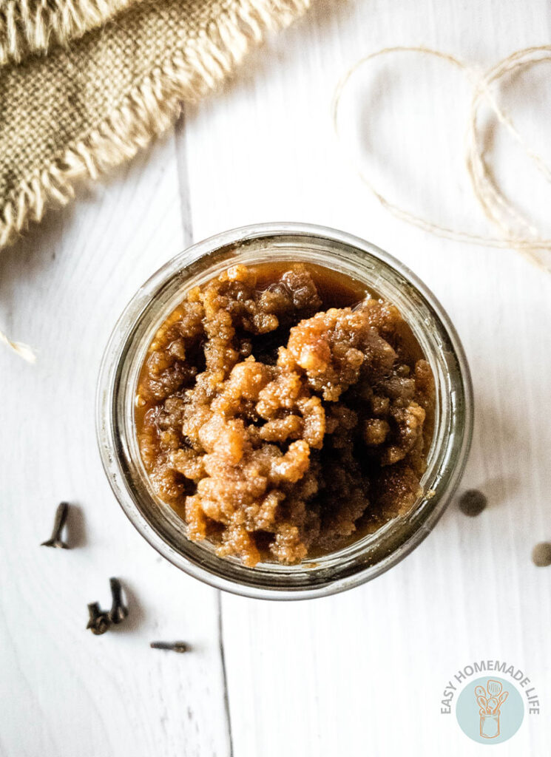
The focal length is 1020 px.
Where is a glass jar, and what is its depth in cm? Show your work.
Location: (133, 359)
Edges: (97, 420), (469, 399)
Apparent span = √((469 - 97)² + (420 - 399)²) = 373 px
Real span ≈ 7.8 cm
Depth = focal length × real span / apparent span = 1020 × 7.8 / 373 = 21.3 cm
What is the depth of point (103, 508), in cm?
24.6
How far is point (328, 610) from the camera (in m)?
0.24
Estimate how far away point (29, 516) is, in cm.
25.0
